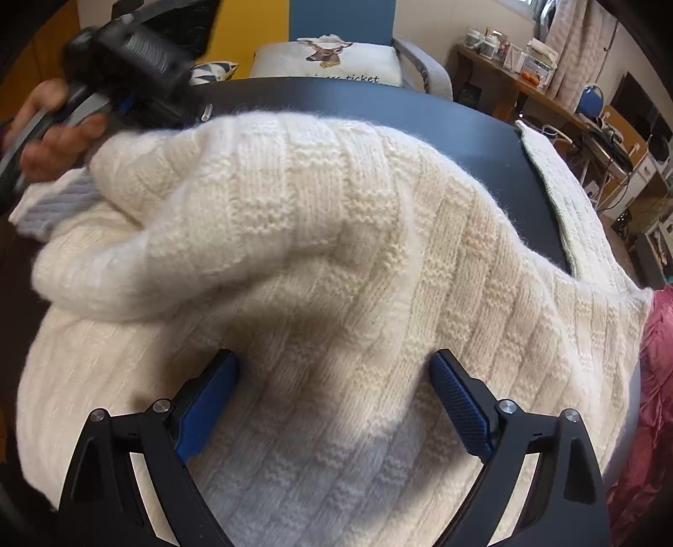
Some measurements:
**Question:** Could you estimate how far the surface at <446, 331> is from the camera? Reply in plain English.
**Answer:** The surface at <446, 331> has a depth from the camera of 10.8 cm.

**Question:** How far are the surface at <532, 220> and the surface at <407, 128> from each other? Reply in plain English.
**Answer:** A string stretched from the surface at <532, 220> to the surface at <407, 128> would measure 17.1 cm.

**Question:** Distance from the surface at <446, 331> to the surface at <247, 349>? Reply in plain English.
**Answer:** A straight line from the surface at <247, 349> to the surface at <446, 331> would be 9.0 cm long.

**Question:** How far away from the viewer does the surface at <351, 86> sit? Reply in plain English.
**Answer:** The distance from the camera to the surface at <351, 86> is 30.8 cm.

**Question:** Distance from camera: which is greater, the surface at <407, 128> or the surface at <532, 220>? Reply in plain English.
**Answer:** Ranking the surface at <407, 128> and the surface at <532, 220> by depth, the farther comes out as the surface at <407, 128>.

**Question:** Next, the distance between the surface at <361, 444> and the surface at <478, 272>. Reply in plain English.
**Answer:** The distance of the surface at <361, 444> from the surface at <478, 272> is about 9.4 cm.

